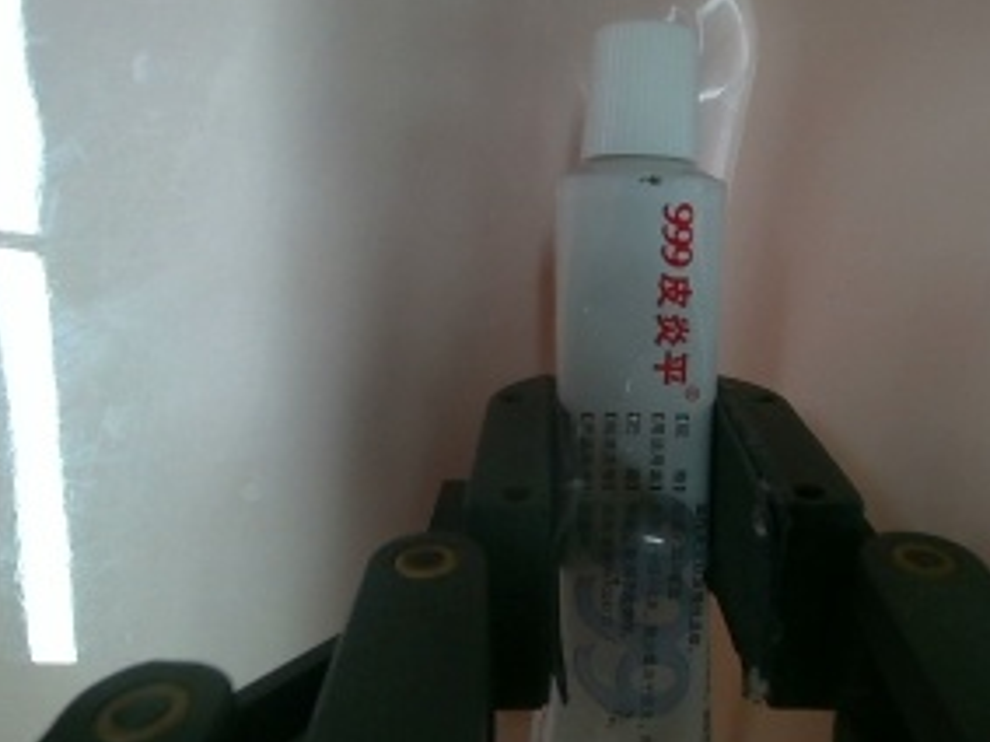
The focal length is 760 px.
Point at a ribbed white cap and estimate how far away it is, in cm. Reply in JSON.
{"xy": [645, 68], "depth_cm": 9.5}
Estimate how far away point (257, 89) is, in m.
0.111
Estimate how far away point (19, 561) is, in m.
0.110
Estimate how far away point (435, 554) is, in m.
0.073
